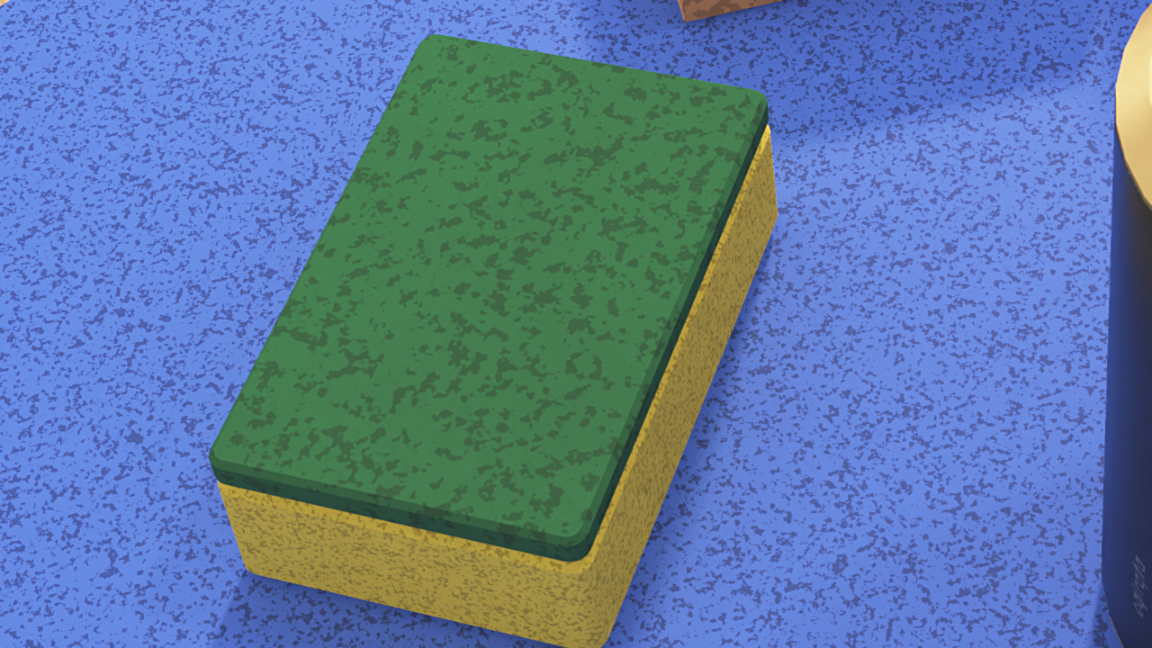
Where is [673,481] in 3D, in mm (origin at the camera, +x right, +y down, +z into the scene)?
(16, 25, 498)

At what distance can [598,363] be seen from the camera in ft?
1.56

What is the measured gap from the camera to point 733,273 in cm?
50.8

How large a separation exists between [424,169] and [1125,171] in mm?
148

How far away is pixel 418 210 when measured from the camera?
0.50m

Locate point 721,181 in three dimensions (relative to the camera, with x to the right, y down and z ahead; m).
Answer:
(0.023, -0.023, 0.496)

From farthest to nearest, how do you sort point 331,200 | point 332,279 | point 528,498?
point 331,200
point 332,279
point 528,498

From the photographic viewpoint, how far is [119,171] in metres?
0.56

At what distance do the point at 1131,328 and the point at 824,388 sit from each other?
0.10m

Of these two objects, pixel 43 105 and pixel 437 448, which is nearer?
pixel 437 448

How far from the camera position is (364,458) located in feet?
1.54

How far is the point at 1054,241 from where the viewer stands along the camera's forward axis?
521mm

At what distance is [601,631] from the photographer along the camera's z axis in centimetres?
47.5

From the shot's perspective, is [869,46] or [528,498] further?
[869,46]

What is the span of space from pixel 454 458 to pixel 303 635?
0.04 meters

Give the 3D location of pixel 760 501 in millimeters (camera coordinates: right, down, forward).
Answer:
(29, 28, 494)

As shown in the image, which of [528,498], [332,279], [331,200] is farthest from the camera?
[331,200]

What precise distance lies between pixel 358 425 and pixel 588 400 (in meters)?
0.04

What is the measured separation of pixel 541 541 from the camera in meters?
0.46

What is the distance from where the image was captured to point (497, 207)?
49.8 centimetres

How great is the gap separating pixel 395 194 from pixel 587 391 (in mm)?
53

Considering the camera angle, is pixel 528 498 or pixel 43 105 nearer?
pixel 528 498

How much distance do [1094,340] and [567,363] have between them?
9.1cm
